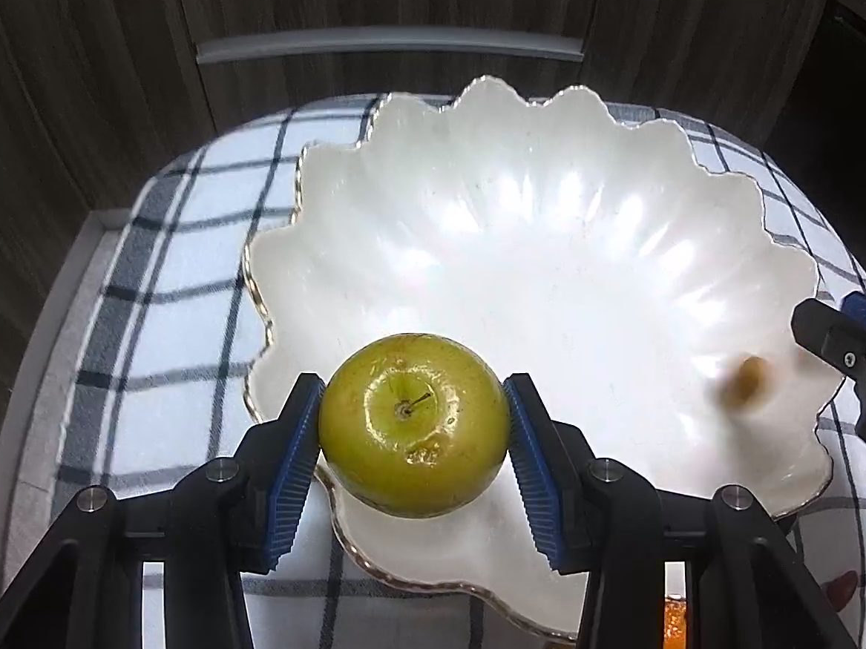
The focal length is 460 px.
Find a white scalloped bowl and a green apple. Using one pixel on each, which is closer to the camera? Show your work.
White scalloped bowl: at (552, 236), depth ≈ 26.8 cm
Green apple: at (412, 414), depth ≈ 9.5 cm
Depths: 9.5 < 26.8
Closer: green apple
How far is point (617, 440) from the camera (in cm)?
19.1
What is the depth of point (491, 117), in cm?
26.6
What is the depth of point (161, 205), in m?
0.28
